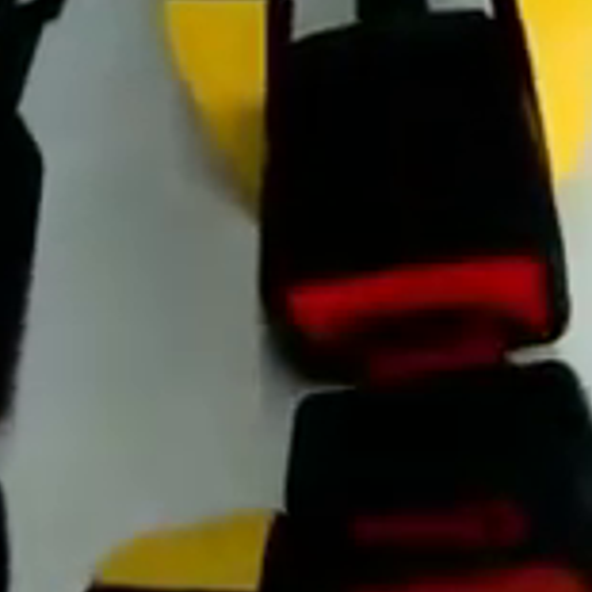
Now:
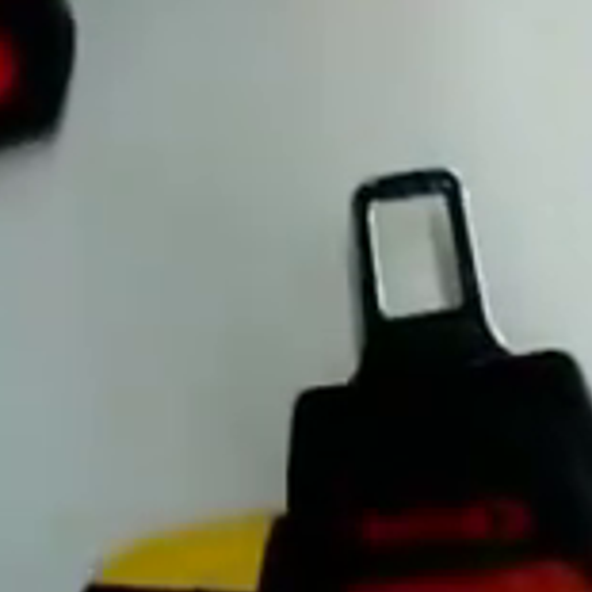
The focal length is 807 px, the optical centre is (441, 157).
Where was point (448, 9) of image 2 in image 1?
hidden
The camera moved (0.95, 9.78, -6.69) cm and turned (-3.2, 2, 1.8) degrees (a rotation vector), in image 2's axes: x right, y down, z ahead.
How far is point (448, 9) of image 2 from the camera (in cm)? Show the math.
In image 1: hidden, so can't triangulate
Depth by eye: about 19.4 cm
